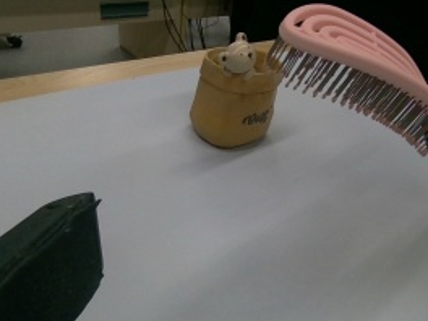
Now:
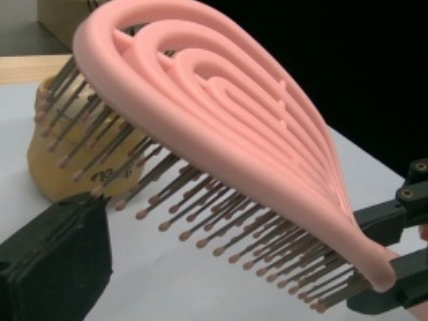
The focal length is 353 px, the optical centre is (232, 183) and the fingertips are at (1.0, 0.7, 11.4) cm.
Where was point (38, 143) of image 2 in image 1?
[203, 99]
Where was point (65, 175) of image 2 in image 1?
[227, 119]
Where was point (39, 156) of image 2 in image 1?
[204, 108]
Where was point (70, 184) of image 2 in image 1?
[230, 126]
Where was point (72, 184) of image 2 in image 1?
[230, 126]
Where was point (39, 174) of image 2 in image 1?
[204, 123]
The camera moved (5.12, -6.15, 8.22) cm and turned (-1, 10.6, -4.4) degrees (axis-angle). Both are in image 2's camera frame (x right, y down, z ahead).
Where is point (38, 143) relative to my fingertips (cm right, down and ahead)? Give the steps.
Match in image 1: (203, 99)
Lens distortion: small
Corrected for the turn = (203, 99) rotated by (1, -10.6, 4.4) degrees = (142, 85)
Disparity in x = 142 - 38 = 104 px
Pixels from centre = 142 - 232 = -90 px
Depth = (focal length × move right - pixels from centre × move ahead) / disparity = (353 × 5.12 - (-90) × 8.22) / 104 = (1807.36 - (-739.8)) / 104 = 2547.16 / 104 = 24.5 cm
Right of the camera = (x - centre x) × depth / focal length = (38 - 232) × 24.5 / 353 = -13.5 cm
Down from the camera = (y - centre y) × depth / focal length = (143 - 183) × 24.5 / 353 = -2.8 cm
Offset = (right, down, depth) - fingertips = (-13.5, -2.8, 24.5) - (1.0, 0.7, 11.4) = (-14.5, -3.5, 13.1) cm
Between the fingers? no
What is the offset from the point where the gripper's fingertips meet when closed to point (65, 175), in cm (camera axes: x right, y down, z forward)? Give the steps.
Match in image 1: (227, 119)
Lens distortion: small
Corrected for the turn = (227, 119) rotated by (1, -10.6, 4.4) degrees = (166, 109)
Disparity in x = 166 - 65 = 101 px
Pixels from centre = 166 - 232 = -66 px
Depth = (focal length × move right - pixels from centre × move ahead) / disparity = (353 × 5.12 - (-66) × 8.22) / 101 = (1807.36 - (-542.52)) / 101 = 2349.88 / 101 = 23.3 cm
Right of the camera = (x - centre x) × depth / focal length = (65 - 232) × 23.3 / 353 = -11.0 cm
Down from the camera = (y - centre y) × depth / focal length = (175 - 183) × 23.3 / 353 = -0.5 cm
Offset = (right, down, depth) - fingertips = (-11.0, -0.5, 23.3) - (1.0, 0.7, 11.4) = (-12.0, -1.2, 11.9) cm
Between the fingers? no
